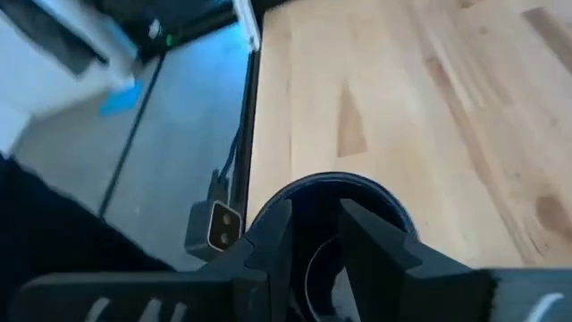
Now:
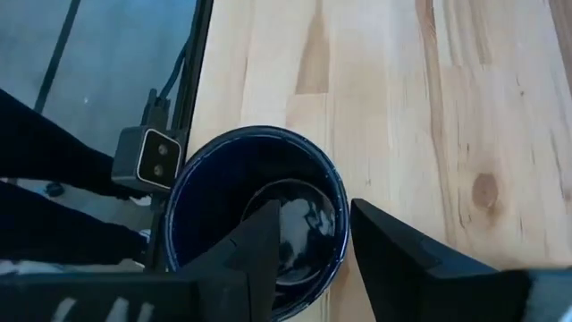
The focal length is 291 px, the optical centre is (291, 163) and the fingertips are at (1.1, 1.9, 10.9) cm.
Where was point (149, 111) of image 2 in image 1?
[214, 187]
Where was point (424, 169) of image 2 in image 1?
[478, 202]
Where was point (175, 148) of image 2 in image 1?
[236, 218]
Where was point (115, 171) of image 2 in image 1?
[189, 240]
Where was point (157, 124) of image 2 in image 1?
[221, 198]
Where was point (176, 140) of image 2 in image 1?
[236, 212]
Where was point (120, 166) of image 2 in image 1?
[193, 235]
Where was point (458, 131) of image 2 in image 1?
[502, 164]
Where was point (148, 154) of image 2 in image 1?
[215, 224]
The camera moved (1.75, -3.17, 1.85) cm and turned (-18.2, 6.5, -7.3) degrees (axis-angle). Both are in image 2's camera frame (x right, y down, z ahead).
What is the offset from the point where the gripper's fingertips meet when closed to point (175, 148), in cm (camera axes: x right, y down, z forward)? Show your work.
Same point in image 1: (236, 218)
Lens distortion: small
With the camera's turn undone = (236, 218) rotated by (18.2, -6.5, 7.3) degrees = (200, 115)
Parallax in y = 115 - 148 = -33 px
Pixels from centre = 115 - 163 = -48 px
Depth = (focal length · move down - pixels from centre · move ahead) / parallax = (291 · (-3.17) - (-48) · 1.85) / (-33) = (-922.47 - (-88.8)) / (-33) = -833.67 / (-33) = 25.3 cm
Right of the camera = (x - centre x) · depth / focal length = (175 - 291) · 25.3 / 291 = -10.1 cm
Down from the camera = (y - centre y) · depth / focal length = (148 - 163) · 25.3 / 291 = -1.3 cm
From the fingertips = (right, down, depth) - fingertips = (-10.1, -1.3, 25.3) - (1.1, 1.9, 10.9) = (-11.2, -3.2, 14.4) cm
Between the fingers? no
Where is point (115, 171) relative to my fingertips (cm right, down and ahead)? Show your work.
Same point in image 1: (189, 240)
Lens distortion: small
With the camera's turn undone = (189, 240) rotated by (18.2, -6.5, 7.3) degrees = (150, 131)
Parallax in y = 131 - 171 = -40 px
Pixels from centre = 131 - 163 = -32 px
Depth = (focal length · move down - pixels from centre · move ahead) / parallax = (291 · (-3.17) - (-32) · 1.85) / (-40) = (-922.47 - (-59.2)) / (-40) = -863.27 / (-40) = 21.6 cm
Right of the camera = (x - centre x) · depth / focal length = (115 - 291) · 21.6 / 291 = -13.1 cm
Down from the camera = (y - centre y) · depth / focal length = (171 - 163) · 21.6 / 291 = 0.6 cm
From the fingertips = (right, down, depth) - fingertips = (-13.1, 0.6, 21.6) - (1.1, 1.9, 10.9) = (-14.2, -1.3, 10.7) cm
Between the fingers? no
